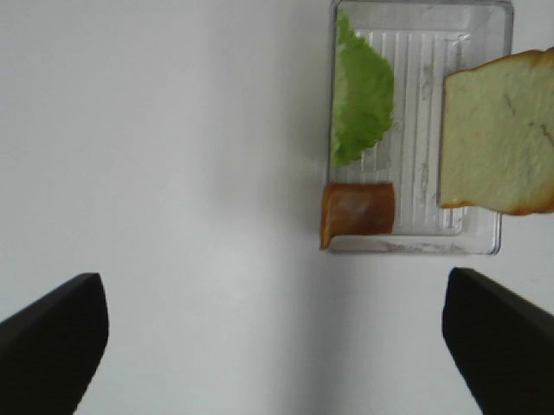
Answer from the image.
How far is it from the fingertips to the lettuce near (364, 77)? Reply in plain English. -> Right now, the lettuce near (364, 77) is 28 cm from the gripper tips.
